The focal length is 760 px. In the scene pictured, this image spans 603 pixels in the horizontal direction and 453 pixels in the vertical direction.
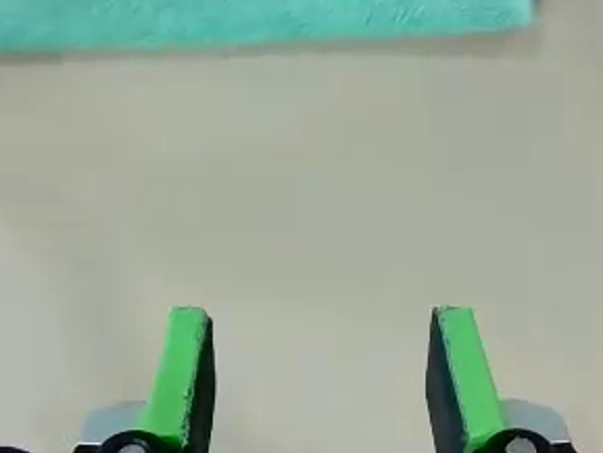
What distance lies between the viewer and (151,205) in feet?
1.251

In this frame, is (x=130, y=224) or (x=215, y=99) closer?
(x=215, y=99)

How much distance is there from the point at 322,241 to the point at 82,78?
0.146 meters

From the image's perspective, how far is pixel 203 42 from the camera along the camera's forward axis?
1.112 ft

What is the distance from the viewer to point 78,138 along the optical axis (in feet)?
1.251

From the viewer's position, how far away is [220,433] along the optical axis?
425 mm

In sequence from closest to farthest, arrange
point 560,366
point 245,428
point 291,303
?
point 560,366 < point 291,303 < point 245,428

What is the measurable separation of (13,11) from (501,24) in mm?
245

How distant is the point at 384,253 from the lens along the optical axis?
351mm

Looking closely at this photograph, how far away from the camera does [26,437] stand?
1.593 ft

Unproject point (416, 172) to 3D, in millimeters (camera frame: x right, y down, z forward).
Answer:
(51, -24, 331)

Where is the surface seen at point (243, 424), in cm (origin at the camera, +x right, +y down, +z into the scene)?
(-3.3, 11.2, 41.7)

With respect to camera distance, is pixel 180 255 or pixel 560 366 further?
pixel 180 255

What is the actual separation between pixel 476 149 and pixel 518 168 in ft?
0.065

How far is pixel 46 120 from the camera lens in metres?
0.383

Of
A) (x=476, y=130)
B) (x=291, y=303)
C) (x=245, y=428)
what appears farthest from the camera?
(x=245, y=428)

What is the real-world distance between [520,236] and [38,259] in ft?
0.873

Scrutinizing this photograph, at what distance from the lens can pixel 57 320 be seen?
43.4 centimetres

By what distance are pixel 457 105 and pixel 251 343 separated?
0.166 m

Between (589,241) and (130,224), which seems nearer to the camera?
(589,241)

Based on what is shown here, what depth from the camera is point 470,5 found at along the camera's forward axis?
296 mm

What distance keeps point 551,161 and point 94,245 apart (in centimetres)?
24.1

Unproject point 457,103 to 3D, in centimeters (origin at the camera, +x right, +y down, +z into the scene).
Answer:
(6.7, -5.2, 31.4)
